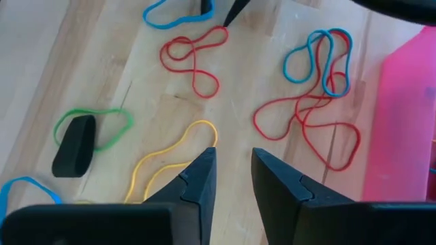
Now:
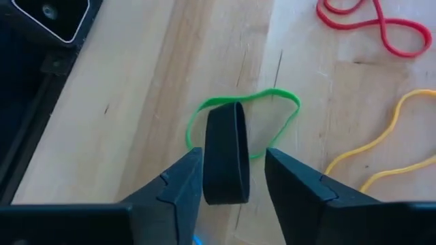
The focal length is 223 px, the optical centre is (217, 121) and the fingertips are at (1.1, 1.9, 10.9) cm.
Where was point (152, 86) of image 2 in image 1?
[36, 94]
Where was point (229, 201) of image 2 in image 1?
[73, 175]
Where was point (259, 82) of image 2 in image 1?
[112, 101]
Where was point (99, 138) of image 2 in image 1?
out of view
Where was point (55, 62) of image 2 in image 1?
out of view
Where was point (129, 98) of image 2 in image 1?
[18, 101]
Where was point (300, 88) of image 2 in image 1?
[137, 109]
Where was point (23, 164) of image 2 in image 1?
out of view
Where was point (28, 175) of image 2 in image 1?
out of view
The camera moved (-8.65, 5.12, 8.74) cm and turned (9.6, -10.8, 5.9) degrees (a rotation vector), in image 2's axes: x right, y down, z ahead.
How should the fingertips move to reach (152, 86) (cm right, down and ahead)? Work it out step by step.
Match in image 1: (36, 94)
Lens distortion: small
Corrected for the turn = (36, 94) rotated by (-9.6, 10.8, -5.9) degrees = (97, 147)
Shift in y = 147 - 86 = 61 px
Pixels from centre = 147 - 121 = 26 px
Depth = (focal length * move down - pixels from centre * move ahead) / shift = (223 * 5.12 - 26 * 8.74) / 61 = (1141.76 - 227.24) / 61 = 914.52 / 61 = 15.0 cm
Right of the camera = (x - centre x) * depth / focal length = (152 - 217) * 15.0 / 223 = -4.4 cm
Down from the camera = (y - centre y) * depth / focal length = (86 - 121) * 15.0 / 223 = -2.4 cm
From the fingertips = (right, down, depth) - fingertips = (-4.4, -2.4, 15.0) - (1.1, 1.9, 10.9) = (-5.5, -4.3, 4.1) cm
Is that point where the fingertips would close? no
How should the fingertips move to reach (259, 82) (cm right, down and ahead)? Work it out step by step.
Match in image 1: (112, 101)
Lens distortion: small
Corrected for the turn = (112, 101) rotated by (-9.6, 10.8, -5.9) degrees = (160, 147)
Shift in x = 160 - 259 = -99 px
Pixels from centre = 160 - 217 = -57 px
Depth = (focal length * move right - pixels from centre * move ahead) / shift = (223 * (-8.65) - (-57) * 8.74) / (-99) = (-1928.95 - (-498.18)) / (-99) = -1430.77 / (-99) = 14.5 cm
Right of the camera = (x - centre x) * depth / focal length = (259 - 217) * 14.5 / 223 = 2.7 cm
Down from the camera = (y - centre y) * depth / focal length = (82 - 121) * 14.5 / 223 = -2.5 cm
From the fingertips = (right, down, depth) - fingertips = (2.7, -2.5, 14.5) - (1.1, 1.9, 10.9) = (1.6, -4.4, 3.6) cm
Is that point where the fingertips would close? no
